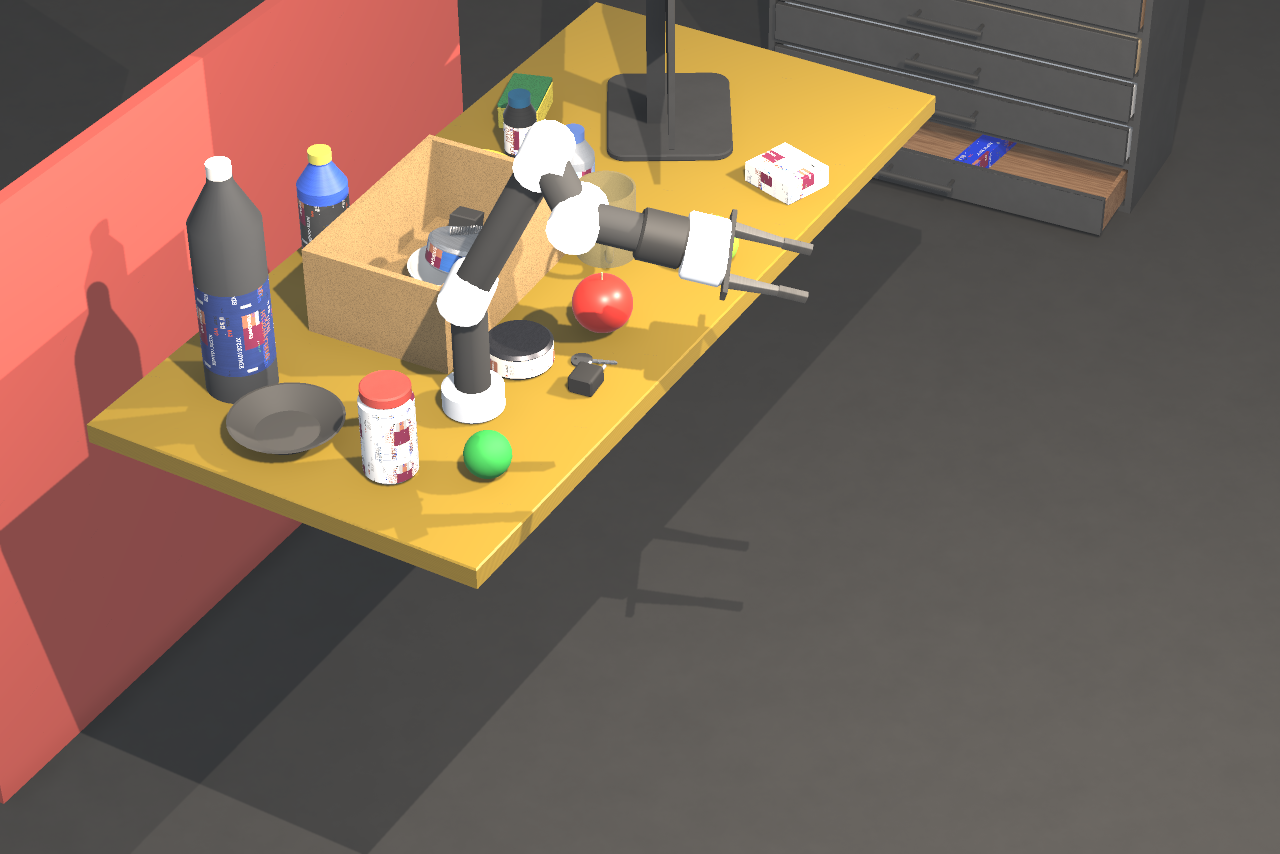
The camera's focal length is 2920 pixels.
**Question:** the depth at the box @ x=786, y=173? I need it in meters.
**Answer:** around 3.83 metres

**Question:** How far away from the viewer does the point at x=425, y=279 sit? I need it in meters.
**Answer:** around 3.68 metres

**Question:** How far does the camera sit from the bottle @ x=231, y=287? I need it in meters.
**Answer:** around 3.39 metres

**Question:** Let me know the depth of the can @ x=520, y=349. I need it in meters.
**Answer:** around 3.51 metres

